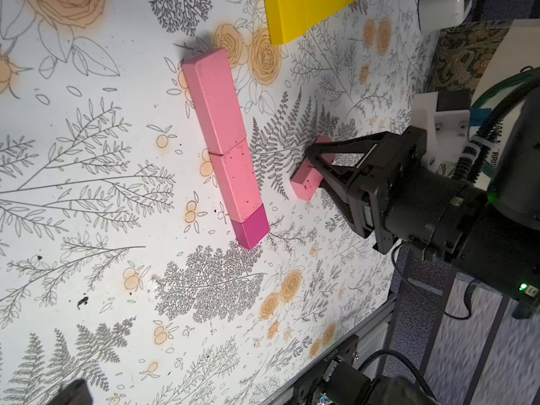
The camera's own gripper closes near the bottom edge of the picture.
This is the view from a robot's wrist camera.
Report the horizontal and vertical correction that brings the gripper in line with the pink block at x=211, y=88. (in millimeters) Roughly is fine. left 15 mm, up 71 mm
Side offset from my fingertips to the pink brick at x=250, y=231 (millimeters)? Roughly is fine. right 14 mm
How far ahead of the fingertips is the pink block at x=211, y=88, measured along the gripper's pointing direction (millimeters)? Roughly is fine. 151 mm
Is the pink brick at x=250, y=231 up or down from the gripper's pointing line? down
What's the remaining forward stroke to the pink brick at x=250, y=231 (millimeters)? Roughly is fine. 169 mm
